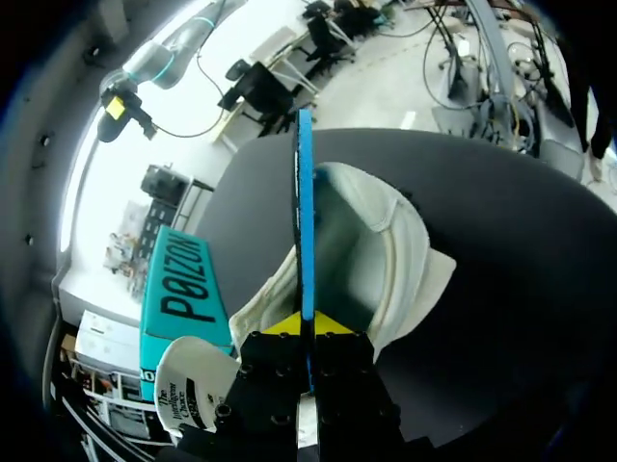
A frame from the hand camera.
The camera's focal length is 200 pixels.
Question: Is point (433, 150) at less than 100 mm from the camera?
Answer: no

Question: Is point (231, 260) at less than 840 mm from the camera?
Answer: yes

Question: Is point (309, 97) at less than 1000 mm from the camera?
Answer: no

